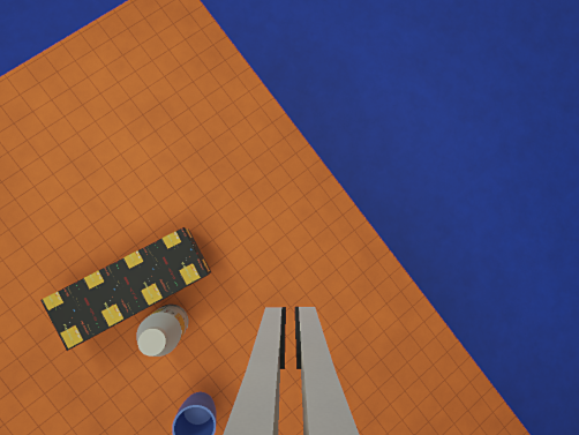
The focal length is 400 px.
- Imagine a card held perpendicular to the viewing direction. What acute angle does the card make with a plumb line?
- 82°
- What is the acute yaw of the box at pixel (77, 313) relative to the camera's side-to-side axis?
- 28°
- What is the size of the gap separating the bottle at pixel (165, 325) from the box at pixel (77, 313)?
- 0.9 cm
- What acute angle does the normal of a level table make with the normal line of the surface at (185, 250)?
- 0°
